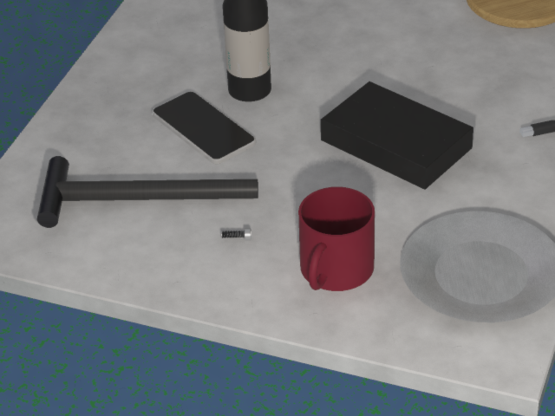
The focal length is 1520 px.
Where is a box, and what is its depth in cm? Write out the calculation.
Location: (397, 134)
Edge pixels: (335, 107), (456, 161)
Size in pixels = sqrt((456 - 335)^2 + (161 - 107)^2) = 133 px
True size: about 17.7 cm
Distance from the camera = focal length * true size / size in pixels = 1520 * 17.7 / 133 = 202.3 cm
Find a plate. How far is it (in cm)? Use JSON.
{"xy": [480, 266], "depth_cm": 181.2}
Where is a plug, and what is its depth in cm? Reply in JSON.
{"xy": [538, 128], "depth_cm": 199.5}
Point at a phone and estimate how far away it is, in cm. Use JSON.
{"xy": [204, 127], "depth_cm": 202.8}
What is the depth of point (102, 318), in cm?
302.9
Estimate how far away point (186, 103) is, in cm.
207.1
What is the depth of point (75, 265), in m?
1.844
